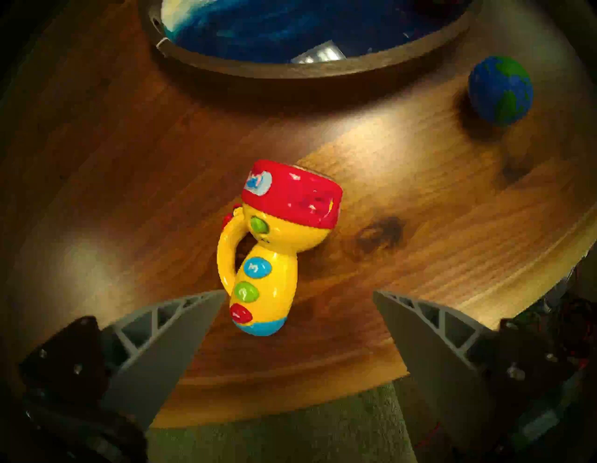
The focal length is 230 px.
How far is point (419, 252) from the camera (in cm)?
21.1
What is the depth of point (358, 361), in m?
0.221
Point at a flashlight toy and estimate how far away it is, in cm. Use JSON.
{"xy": [274, 246], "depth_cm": 16.9}
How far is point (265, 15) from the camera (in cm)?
20.7
